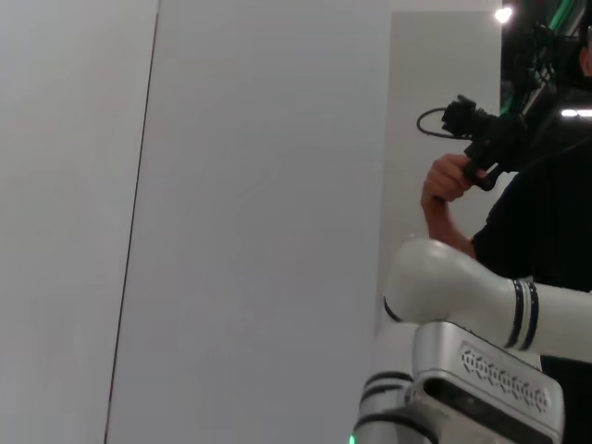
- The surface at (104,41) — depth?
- It's 0.762 m away.
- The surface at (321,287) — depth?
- It's 0.838 m away.
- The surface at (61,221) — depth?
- It's 0.684 m away.
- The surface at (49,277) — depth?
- It's 0.667 m away.
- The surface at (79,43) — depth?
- It's 0.702 m away.
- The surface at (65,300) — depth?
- It's 0.702 m away.
